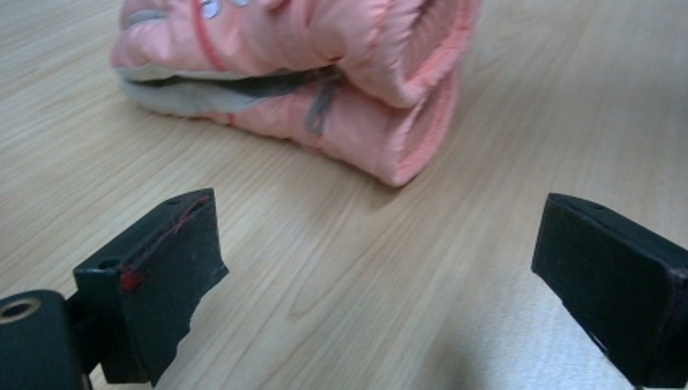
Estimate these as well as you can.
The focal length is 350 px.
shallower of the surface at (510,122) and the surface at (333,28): the surface at (333,28)
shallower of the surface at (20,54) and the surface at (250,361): the surface at (250,361)
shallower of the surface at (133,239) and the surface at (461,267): the surface at (133,239)
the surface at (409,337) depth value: 12 cm
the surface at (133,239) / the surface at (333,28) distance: 10 cm
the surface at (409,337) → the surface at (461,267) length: 4 cm
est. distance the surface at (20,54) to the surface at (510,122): 37 cm
